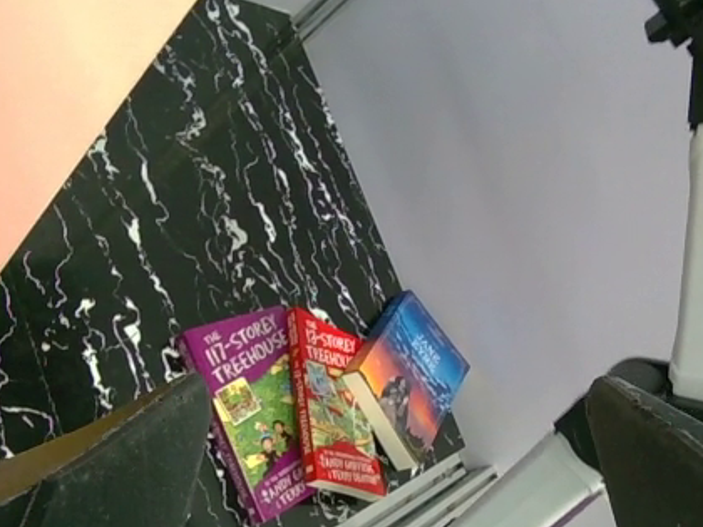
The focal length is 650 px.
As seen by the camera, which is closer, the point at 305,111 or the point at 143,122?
the point at 143,122

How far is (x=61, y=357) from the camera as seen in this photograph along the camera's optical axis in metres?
0.573

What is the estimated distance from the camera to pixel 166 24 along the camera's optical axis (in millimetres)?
222

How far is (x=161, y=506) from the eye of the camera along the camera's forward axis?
0.404 feet

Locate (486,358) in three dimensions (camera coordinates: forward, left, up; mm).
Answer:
(905, -191, -135)

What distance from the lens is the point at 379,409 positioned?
0.751 meters

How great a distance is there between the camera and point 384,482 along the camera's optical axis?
2.506ft

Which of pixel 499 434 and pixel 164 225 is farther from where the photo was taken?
pixel 499 434

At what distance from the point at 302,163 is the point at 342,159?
0.280ft

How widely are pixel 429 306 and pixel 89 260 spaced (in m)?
0.488

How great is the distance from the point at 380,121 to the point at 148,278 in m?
0.457

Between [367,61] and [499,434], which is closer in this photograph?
[499,434]

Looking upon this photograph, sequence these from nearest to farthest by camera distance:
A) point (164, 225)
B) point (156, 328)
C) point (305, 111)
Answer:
point (156, 328), point (164, 225), point (305, 111)

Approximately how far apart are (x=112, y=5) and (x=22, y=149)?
0.213 feet

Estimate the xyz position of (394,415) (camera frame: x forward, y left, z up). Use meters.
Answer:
(0.767, -0.051, -0.182)

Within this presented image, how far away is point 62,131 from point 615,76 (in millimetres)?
727

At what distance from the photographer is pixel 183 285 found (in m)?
0.690

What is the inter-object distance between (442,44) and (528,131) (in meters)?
0.178

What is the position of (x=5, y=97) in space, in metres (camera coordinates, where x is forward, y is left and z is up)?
(0.170, 0.084, 0.040)

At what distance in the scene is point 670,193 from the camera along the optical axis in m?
0.733

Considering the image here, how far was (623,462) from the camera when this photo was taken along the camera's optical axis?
0.126m

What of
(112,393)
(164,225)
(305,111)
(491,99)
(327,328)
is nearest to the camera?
(112,393)

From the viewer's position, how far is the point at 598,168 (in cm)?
78.4
